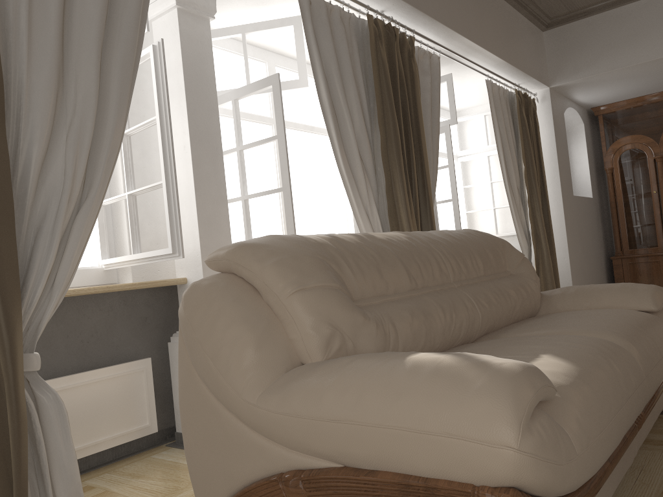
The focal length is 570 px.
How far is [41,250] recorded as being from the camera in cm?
176

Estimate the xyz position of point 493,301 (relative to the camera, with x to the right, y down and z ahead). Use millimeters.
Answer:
(640, 211, 2273)

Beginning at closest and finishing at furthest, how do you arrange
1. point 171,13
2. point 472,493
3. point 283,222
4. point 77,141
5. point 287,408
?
point 472,493 < point 287,408 < point 77,141 < point 171,13 < point 283,222

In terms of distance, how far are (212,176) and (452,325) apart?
1.44 m

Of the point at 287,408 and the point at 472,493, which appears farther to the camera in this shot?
the point at 287,408

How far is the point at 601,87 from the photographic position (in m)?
5.81

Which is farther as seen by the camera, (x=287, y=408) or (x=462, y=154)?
(x=462, y=154)

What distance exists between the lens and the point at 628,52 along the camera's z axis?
5.20m

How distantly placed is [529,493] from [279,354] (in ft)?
2.21

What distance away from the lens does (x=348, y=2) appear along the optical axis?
335 centimetres

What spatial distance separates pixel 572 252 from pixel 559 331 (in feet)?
13.1

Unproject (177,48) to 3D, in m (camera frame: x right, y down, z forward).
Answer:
(-0.74, -0.95, 2.74)

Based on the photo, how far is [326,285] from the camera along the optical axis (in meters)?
1.57

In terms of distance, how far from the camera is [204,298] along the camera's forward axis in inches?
63.0

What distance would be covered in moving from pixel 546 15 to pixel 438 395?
205 inches

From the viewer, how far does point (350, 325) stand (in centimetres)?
154

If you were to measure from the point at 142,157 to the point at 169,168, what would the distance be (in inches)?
25.7

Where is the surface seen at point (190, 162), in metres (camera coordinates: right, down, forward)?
(-0.67, -0.41, 2.71)

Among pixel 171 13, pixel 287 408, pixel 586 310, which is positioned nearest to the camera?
pixel 287 408

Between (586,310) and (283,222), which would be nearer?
(586,310)

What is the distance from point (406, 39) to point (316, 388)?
2864 millimetres

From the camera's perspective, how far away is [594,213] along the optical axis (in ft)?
21.5

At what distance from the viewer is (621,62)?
5231 mm
